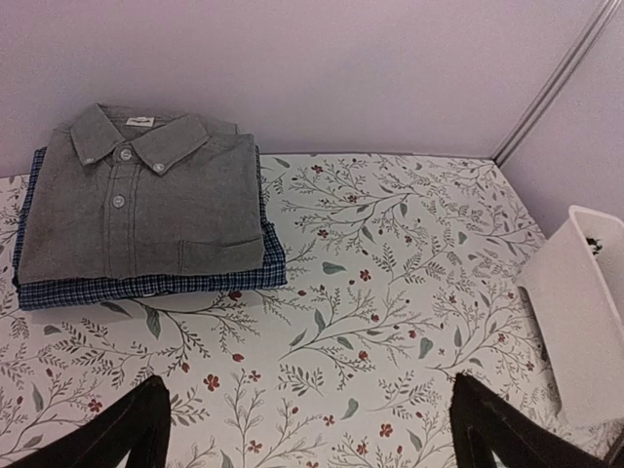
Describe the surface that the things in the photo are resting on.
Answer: They are on a white surface printed with leafy branches and small red flowers.
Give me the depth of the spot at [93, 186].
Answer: 278mm.
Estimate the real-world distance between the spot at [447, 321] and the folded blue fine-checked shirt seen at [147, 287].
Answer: 378mm.
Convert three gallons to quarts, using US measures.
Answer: Three US gallons equal 12 quarts.
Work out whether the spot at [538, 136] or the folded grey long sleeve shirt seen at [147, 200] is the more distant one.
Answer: The spot at [538, 136].
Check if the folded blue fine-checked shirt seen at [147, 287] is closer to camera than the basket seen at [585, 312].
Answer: Yes.
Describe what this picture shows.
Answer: A folded grey collared shirt lies on top of a folded blue checked cloth on a floral-patterned surface, with a white container at the right and two dark gripper fingers at the bottom edge.
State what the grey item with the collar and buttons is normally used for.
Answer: It is a shirt, which is worn as clothing on the upper body.
